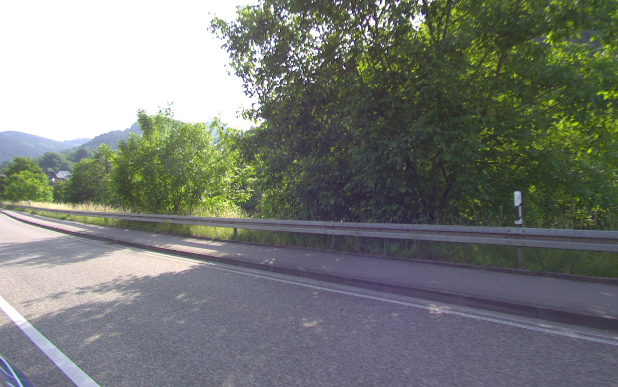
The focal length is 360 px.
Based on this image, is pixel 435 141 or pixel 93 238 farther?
pixel 93 238

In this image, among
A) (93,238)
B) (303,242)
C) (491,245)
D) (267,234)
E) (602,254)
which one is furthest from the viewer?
(93,238)

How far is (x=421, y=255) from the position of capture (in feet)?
24.0

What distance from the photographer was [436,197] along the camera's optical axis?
9.22 meters

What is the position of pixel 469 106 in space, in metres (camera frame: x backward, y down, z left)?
(-7.48, -1.72, -3.28)

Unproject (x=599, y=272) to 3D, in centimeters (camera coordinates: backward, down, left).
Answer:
(-549, 115, -435)

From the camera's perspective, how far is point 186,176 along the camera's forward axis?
1634 centimetres

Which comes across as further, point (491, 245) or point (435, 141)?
point (435, 141)

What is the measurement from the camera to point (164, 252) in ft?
35.9

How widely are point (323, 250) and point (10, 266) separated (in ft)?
25.4

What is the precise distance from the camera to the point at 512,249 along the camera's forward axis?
6.73m

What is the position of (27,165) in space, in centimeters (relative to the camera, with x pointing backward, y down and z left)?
(-6946, -516, 5407)

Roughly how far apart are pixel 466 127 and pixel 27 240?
17995mm

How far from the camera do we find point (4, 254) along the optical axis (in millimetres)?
11361

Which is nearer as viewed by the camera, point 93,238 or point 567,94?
point 567,94

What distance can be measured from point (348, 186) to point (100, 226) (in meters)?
16.0

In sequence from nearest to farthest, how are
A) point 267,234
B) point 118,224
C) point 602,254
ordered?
point 602,254
point 267,234
point 118,224

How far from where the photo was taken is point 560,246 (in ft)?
18.9

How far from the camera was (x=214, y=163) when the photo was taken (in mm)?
18610

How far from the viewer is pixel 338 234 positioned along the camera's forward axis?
8.60 metres

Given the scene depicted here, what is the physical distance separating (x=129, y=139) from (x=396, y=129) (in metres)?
16.1

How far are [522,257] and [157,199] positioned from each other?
14.4 meters

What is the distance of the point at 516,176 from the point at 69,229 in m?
21.0
